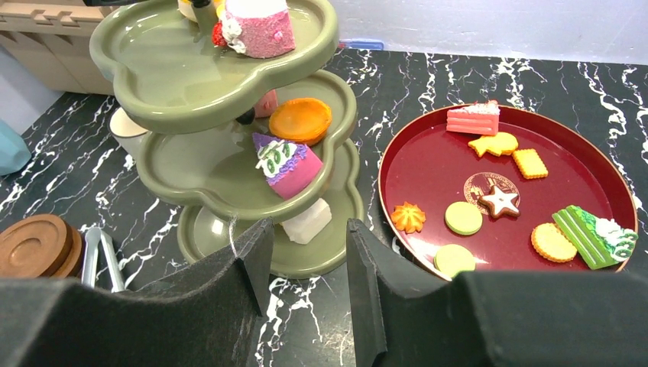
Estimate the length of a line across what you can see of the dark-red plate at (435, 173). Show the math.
Real size ~ 29.9 cm
Edge pixels: (381, 197), (623, 181)
Size in the image = sqrt((623 - 381)**2 + (197 - 181)**2) = 243 px
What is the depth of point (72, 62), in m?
0.575
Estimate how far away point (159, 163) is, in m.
0.353
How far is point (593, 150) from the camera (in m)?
0.439
